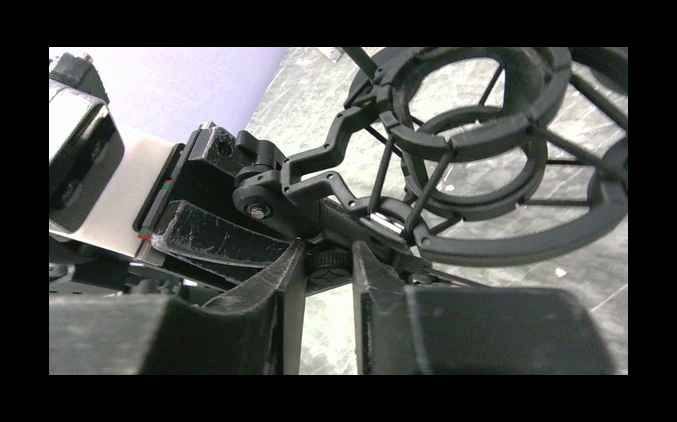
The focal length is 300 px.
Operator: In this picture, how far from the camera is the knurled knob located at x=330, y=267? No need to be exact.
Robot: 14 centimetres
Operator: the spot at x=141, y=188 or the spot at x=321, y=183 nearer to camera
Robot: the spot at x=321, y=183
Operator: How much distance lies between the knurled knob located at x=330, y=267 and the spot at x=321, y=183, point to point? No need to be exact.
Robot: 4 centimetres
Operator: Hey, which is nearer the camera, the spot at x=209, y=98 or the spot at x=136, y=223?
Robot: the spot at x=136, y=223
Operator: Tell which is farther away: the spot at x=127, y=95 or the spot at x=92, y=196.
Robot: the spot at x=127, y=95
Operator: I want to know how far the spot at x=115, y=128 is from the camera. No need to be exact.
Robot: 12 centimetres
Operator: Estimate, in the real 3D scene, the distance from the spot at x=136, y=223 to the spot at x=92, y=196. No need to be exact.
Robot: 2 centimetres
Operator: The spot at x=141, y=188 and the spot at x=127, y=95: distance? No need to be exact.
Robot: 53 centimetres
